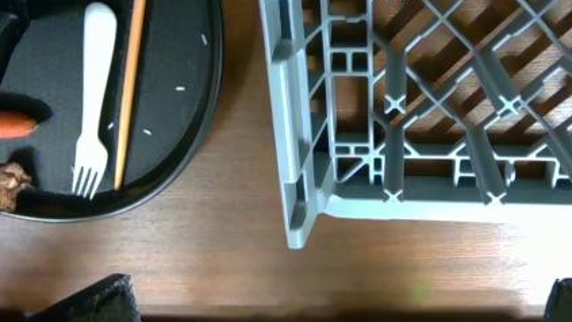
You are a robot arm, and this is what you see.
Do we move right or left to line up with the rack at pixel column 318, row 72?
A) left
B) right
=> A
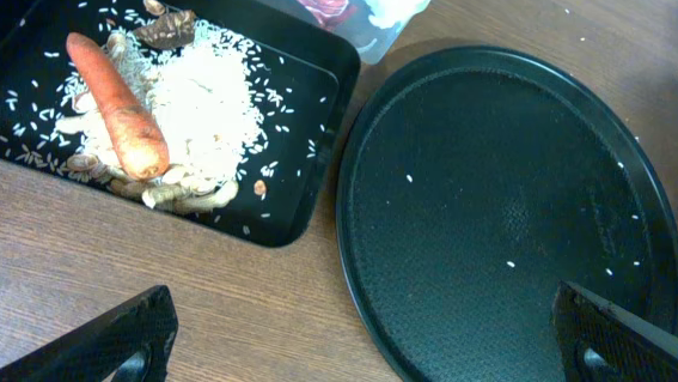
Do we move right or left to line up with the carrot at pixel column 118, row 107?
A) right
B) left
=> B
